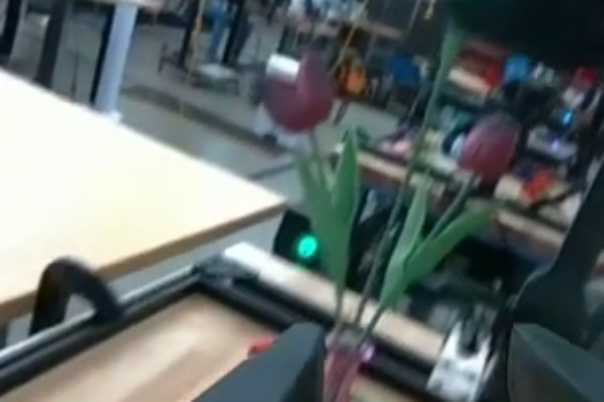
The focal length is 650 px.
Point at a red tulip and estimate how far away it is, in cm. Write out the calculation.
Pixel: (300, 99)
Endpoints: (271, 114), (331, 78)
Span in the image = sqrt((331 - 271)^2 + (114 - 78)^2) = 70 px
Physical span ≈ 4.5 cm
Distance = focal length * physical span / span in the image = 650 * 4.5 / 70 = 41.8 cm
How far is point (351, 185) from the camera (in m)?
0.431
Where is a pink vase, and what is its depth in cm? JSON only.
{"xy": [349, 352], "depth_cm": 45.1}
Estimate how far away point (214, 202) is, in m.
1.053
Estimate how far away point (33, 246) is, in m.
0.730
